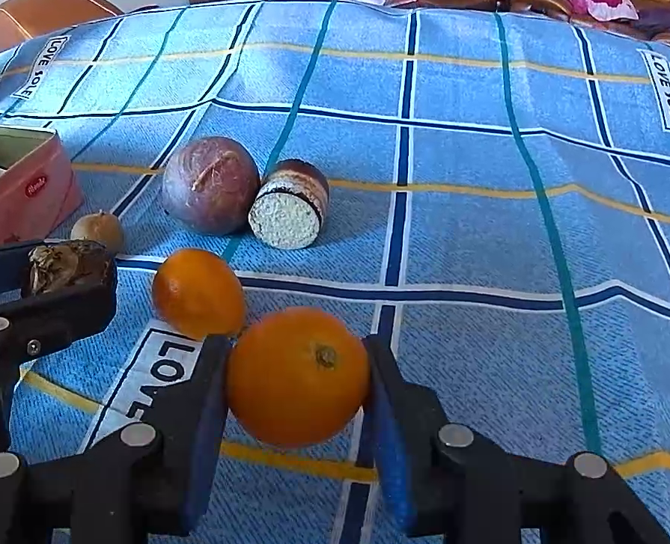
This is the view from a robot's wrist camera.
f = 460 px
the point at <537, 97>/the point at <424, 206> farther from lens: the point at <537, 97>
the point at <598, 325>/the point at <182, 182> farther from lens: the point at <182, 182>
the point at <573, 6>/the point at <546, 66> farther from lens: the point at <573, 6>
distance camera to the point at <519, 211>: 23 centimeters
